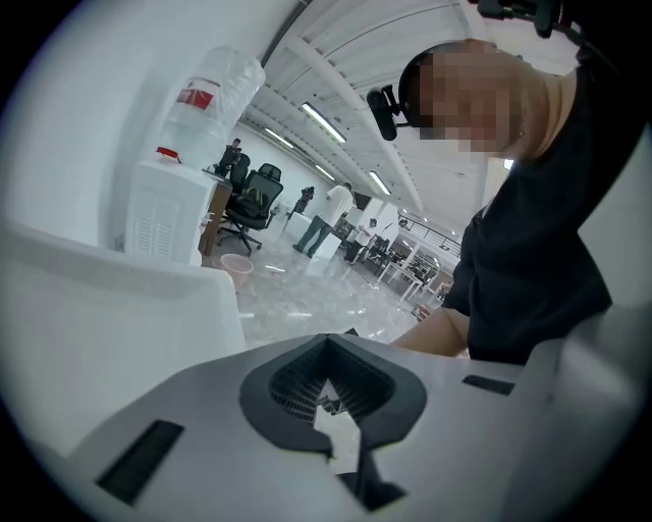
What distance separates the spot at pixel (296, 173) from the camera, in m?
4.74
Identify whichever of the spot at pixel (450, 169) and the spot at pixel (377, 164) lies farther from the camera.
spot at pixel (377, 164)
Tell me how far into the scene the spot at pixel (297, 310) sits, measured from the camera. Report lengths in m.
1.47
Tell me how far into the scene the spot at pixel (368, 138) sits, measured from the camera. Report lengths in m.
2.84
Is the spot at pixel (441, 259) nearer than 3 metres to the camera or not? Reply YES or NO.
NO
depth of the spot at pixel (393, 206)
Report lengths in m.
4.79
For the log: distance between the spot at pixel (393, 206) and the spot at pixel (297, 310), in m?
4.79
